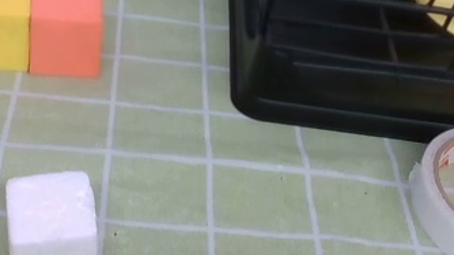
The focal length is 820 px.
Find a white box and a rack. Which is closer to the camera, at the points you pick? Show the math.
White box: at (50, 205), depth ≈ 32.8 cm
Rack: at (333, 48), depth ≈ 44.4 cm
Compare the depths: 32.8 < 44.4
Closer to the camera: white box
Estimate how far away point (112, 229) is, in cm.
36.2
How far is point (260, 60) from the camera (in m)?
0.421
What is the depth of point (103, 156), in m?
0.395
